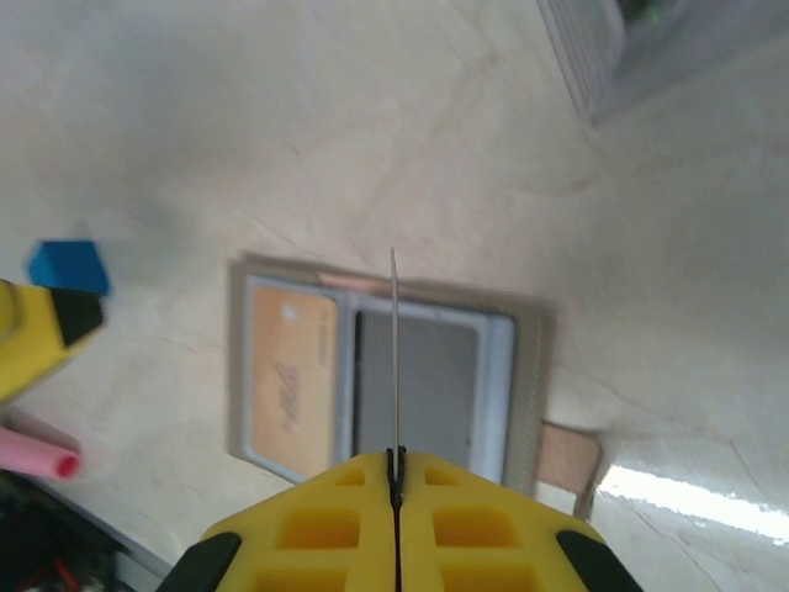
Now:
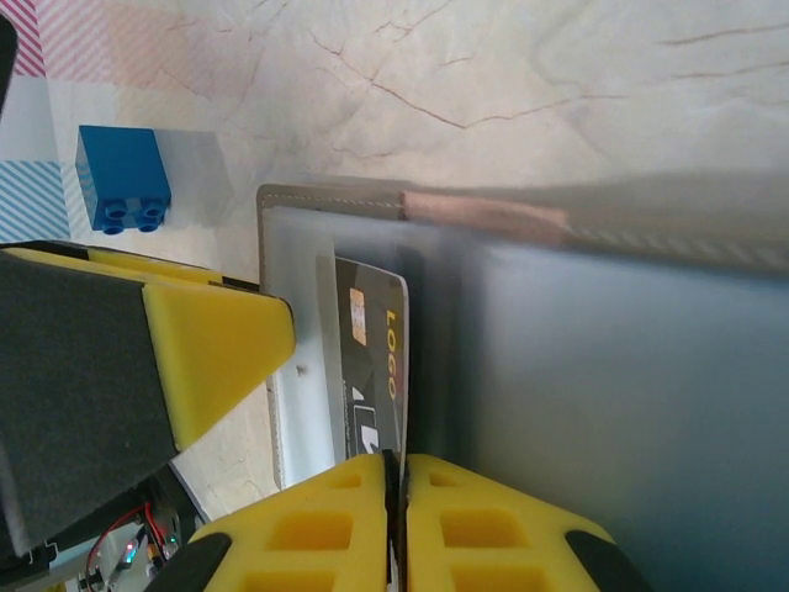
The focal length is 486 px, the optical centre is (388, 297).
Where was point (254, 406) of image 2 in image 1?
[193, 427]
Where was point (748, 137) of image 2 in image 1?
[411, 269]
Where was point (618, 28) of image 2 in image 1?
[374, 231]
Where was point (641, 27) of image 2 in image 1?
[380, 232]
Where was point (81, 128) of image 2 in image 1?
[44, 243]
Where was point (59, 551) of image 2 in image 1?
out of view
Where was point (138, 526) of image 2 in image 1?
[46, 587]
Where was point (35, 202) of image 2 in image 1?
out of view
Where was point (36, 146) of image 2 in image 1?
out of view
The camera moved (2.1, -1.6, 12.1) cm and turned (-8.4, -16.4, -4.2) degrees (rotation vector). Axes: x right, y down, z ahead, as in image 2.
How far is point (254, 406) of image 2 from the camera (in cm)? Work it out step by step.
In image 1: (193, 427)
Lens distortion: small
Corrected for the turn = (193, 427) rotated by (8.4, 16.4, 4.2) degrees = (339, 338)
Shift in x = 339 - 254 = 85 px
Pixels from centre = 339 - 388 = -49 px
Depth = (focal length * move right - pixels from centre * move ahead) / shift = (486 * 2.1 - (-49) * 12.1) / 85 = (1020.6 - (-592.9)) / 85 = 1613.5 / 85 = 19.0 cm
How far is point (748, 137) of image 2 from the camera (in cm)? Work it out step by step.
In image 1: (411, 269)
Lens distortion: small
Corrected for the turn = (411, 269) rotated by (8.4, 16.4, 4.2) degrees = (563, 199)
Shift in x = 563 - 748 = -185 px
Pixels from centre = 563 - 388 = 175 px
Depth = (focal length * move right - pixels from centre * move ahead) / shift = (486 * 2.1 - 175 * 12.1) / (-185) = (1020.6 - 2117.5) / (-185) = -1096.9 / (-185) = 5.9 cm
